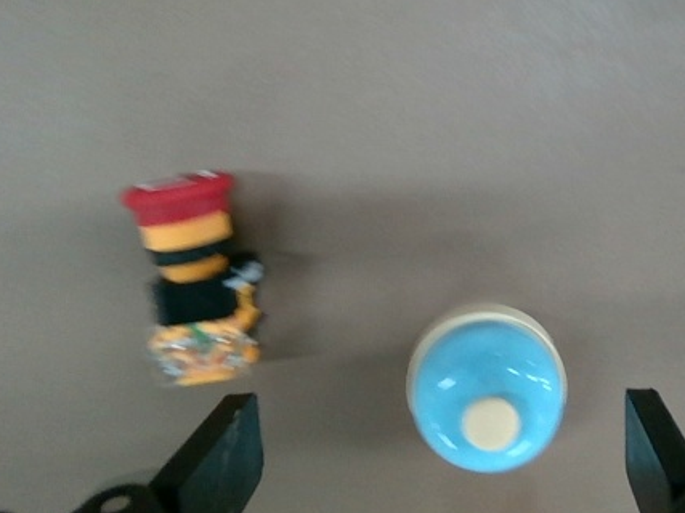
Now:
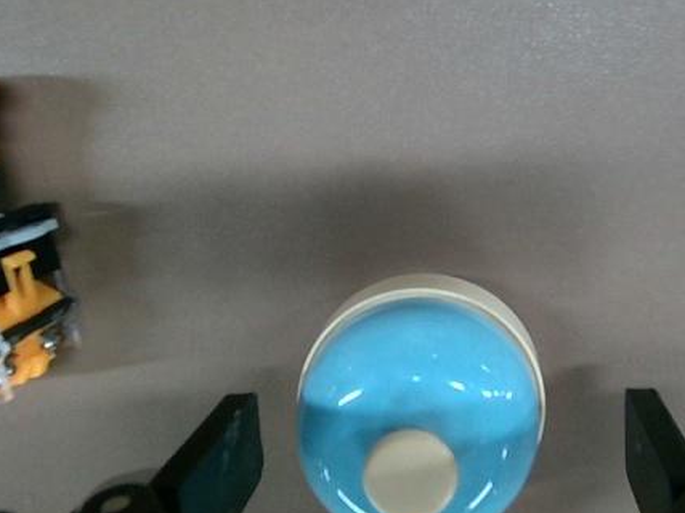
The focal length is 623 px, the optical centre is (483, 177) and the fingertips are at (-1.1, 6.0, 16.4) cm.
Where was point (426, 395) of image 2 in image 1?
[495, 377]
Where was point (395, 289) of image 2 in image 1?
[472, 312]
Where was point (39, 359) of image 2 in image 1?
[251, 352]
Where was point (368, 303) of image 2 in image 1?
[455, 322]
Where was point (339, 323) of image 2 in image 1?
[437, 332]
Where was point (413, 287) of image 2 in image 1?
[482, 312]
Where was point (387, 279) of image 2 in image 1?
[461, 306]
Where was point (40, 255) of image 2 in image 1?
[252, 286]
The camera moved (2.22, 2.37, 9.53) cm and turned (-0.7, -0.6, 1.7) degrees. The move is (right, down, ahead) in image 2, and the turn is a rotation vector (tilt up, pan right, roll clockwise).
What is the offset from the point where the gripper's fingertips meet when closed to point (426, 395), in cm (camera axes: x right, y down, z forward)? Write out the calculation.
Match in image 1: (495, 377)
Lens distortion: small
Without the rotation = (495, 377) rotated by (0.7, 0.6, -1.7) degrees = (507, 368)
Shift in x = 507 - 426 = 81 px
Pixels from centre = 507 - 483 = 24 px
Depth = (focal length × move right - pixels from centre × move ahead) / shift = (623 × 2.22 - 24 × 9.53) / 81 = (1383.06 - 228.72) / 81 = 1154.34 / 81 = 14.3 cm
Right of the camera = (x - centre x) × depth / focal length = (426 - 483) × 14.3 / 623 = -1.3 cm
Down from the camera = (y - centre y) × depth / focal length = (395 - 177) × 14.3 / 623 = 5.0 cm
From the fingertips = (right, down, depth) - fingertips = (-1.3, 5.0, 14.3) - (-1.1, 6.0, 16.4) = (-0.2, -1.0, -2.1) cm
Between the fingers? maybe
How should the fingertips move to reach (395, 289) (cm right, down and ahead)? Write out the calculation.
Match in image 1: (472, 312)
Lens distortion: small
Without the rotation = (472, 312) rotated by (0.7, 0.6, -1.7) degrees = (482, 304)
Shift in x = 482 - 395 = 87 px
Pixels from centre = 482 - 483 = -1 px
Depth = (focal length × move right - pixels from centre × move ahead) / shift = (623 × 2.22 - (-1) × 9.53) / 87 = (1383.06 - (-9.53)) / 87 = 1392.59 / 87 = 16.0 cm
Right of the camera = (x - centre x) × depth / focal length = (395 - 483) × 16.0 / 623 = -2.3 cm
Down from the camera = (y - centre y) × depth / focal length = (289 - 177) × 16.0 / 623 = 2.9 cm
From the fingertips = (right, down, depth) - fingertips = (-2.3, 2.9, 16.0) - (-1.1, 6.0, 16.4) = (-1.2, -3.1, -0.4) cm
Between the fingers? no
